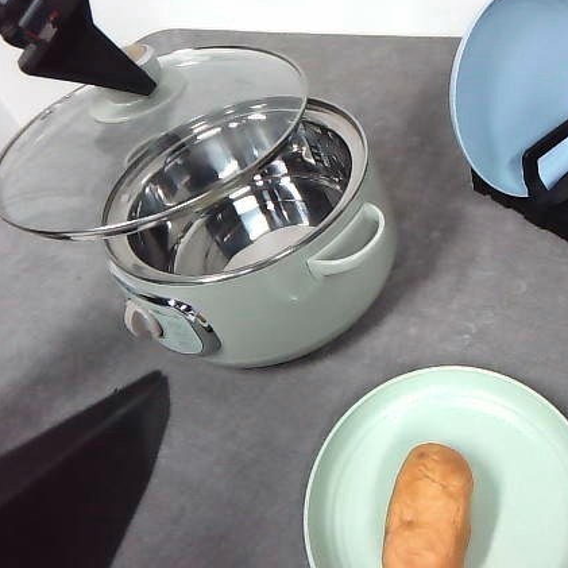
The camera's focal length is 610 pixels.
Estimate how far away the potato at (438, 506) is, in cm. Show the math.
True span ~ 5.1 cm
Edge pixels: (389, 503), (470, 509)
Span in pixels = sqrt((470 - 389)**2 + (509 - 503)**2) = 81 px
Distance from the camera = focal length * true span / span in pixels = 610 * 5.1 / 81 = 38.4 cm
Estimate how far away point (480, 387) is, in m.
0.468
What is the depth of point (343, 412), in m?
0.500
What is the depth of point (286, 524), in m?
0.448
